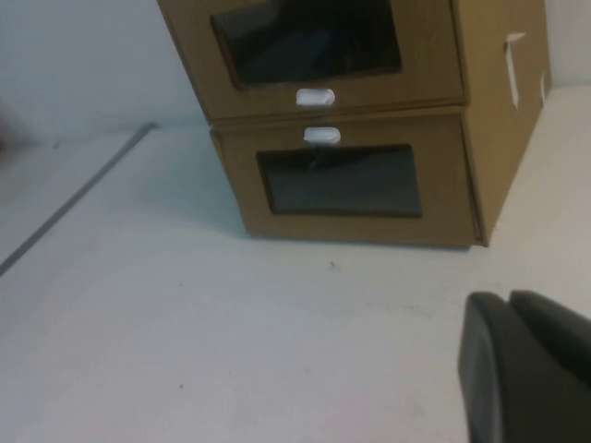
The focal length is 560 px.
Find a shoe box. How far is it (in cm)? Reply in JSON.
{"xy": [319, 46], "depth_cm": 45.8}
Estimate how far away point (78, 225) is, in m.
0.83
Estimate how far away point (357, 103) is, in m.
0.47
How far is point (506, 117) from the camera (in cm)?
53.0
